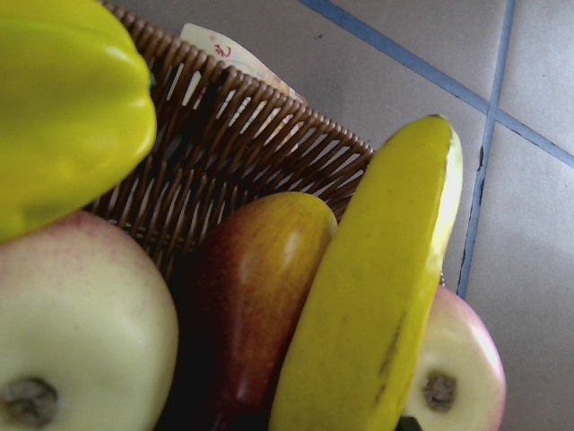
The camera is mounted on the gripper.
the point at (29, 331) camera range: 0.089 m.
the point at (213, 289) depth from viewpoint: 0.121 m.
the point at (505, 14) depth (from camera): 0.308 m.
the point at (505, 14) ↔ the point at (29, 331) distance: 0.355 m.
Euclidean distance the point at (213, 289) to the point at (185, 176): 0.070 m.
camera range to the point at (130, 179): 0.165 m.
